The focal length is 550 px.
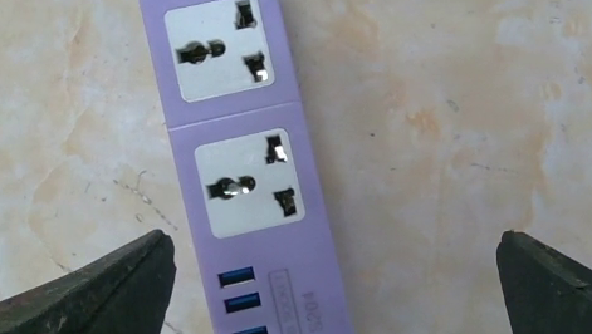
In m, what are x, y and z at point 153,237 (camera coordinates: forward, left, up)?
(0.140, 0.035, -0.018)

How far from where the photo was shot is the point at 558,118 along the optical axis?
223 mm

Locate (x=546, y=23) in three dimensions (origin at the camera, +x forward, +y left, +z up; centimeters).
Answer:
(22.3, -10.8, 6.2)

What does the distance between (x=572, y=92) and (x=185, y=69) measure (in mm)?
160

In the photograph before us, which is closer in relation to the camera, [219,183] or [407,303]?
[219,183]

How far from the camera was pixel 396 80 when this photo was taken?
0.225 m

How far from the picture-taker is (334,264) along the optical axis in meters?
0.195

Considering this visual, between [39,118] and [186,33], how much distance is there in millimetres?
77

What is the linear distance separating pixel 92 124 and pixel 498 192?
0.557 ft

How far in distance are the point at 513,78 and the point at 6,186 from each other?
212 mm

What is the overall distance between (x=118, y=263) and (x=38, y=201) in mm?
128

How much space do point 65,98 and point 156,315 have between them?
12.5 cm

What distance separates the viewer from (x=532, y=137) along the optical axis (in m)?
0.223

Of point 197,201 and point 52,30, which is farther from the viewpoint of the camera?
point 52,30

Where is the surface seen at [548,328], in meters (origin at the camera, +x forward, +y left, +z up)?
(0.110, -0.054, -0.034)

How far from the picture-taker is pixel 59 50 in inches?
9.03

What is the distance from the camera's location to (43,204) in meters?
0.229

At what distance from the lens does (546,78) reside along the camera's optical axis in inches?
8.78

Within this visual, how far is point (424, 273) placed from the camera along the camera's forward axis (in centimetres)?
22.4

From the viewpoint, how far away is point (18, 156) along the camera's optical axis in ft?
0.752
